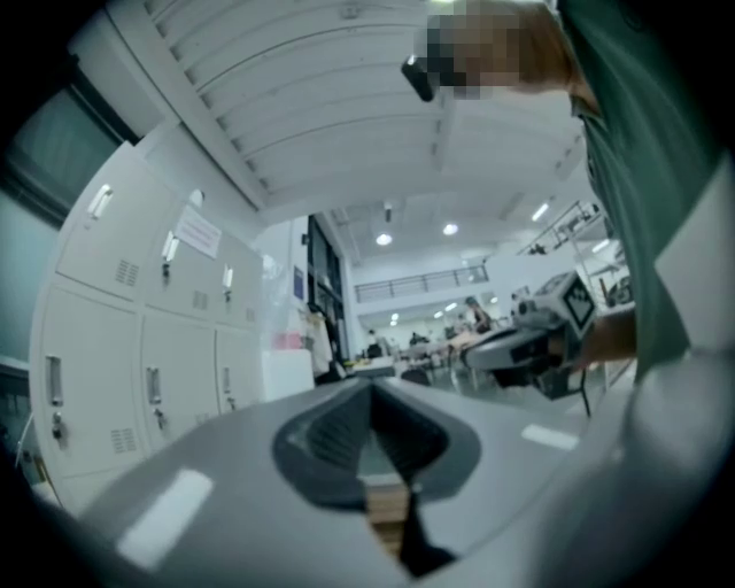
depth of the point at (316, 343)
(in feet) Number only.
5.9
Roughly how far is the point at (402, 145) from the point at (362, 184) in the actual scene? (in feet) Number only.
1.7
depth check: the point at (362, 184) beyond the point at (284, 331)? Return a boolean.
true
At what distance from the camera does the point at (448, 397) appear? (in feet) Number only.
0.2
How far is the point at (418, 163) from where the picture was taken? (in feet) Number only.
4.7
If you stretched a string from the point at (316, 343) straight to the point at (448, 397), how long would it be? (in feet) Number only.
6.3
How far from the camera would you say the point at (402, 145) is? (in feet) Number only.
4.2
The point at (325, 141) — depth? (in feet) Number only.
3.8
